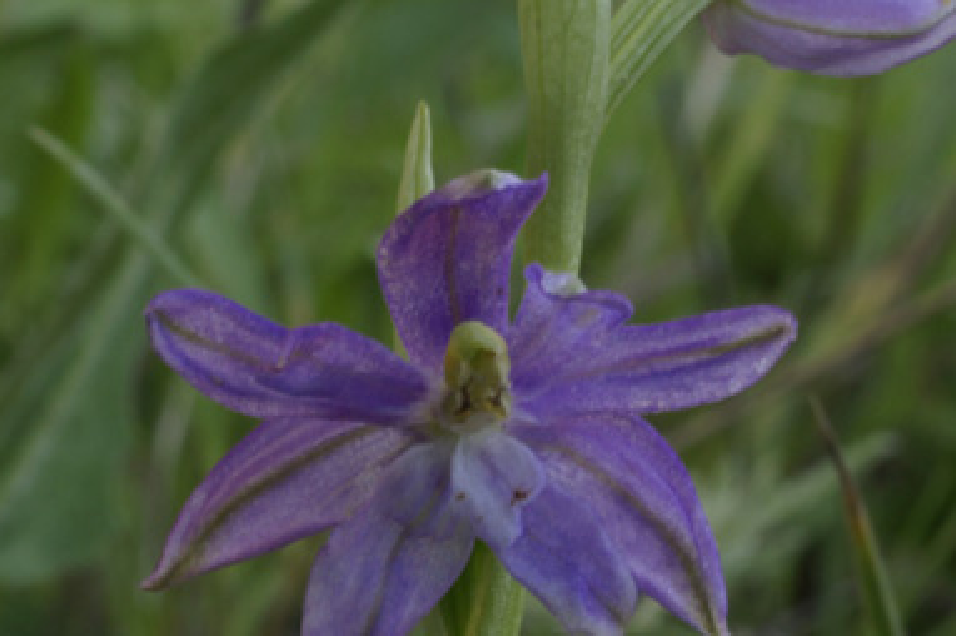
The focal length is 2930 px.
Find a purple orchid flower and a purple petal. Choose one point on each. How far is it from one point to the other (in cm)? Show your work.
Purple orchid flower: at (461, 439), depth ≈ 13.6 cm
Purple petal: at (631, 356), depth ≈ 13.6 cm
Difference across the image ≈ 0.9 cm
Depth difference = 13.6 − 13.6 = 0.0 cm
Distance = √(difference across the image² + depth difference²) = √(0.9² + 0.0²) = 0.9 cm
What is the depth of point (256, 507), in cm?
13.9
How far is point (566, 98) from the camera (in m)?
0.138
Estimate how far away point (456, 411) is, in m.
0.138
